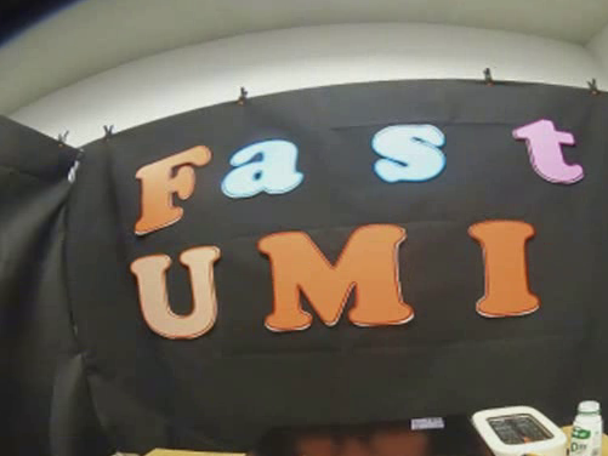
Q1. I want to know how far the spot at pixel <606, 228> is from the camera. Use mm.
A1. 821mm

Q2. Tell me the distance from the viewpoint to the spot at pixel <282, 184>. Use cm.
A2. 105.7cm

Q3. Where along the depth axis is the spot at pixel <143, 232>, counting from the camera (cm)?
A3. 113.9cm

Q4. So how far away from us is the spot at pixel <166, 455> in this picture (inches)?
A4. 35.2in

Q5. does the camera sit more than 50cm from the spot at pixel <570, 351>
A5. yes

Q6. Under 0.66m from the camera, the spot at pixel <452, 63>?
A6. no

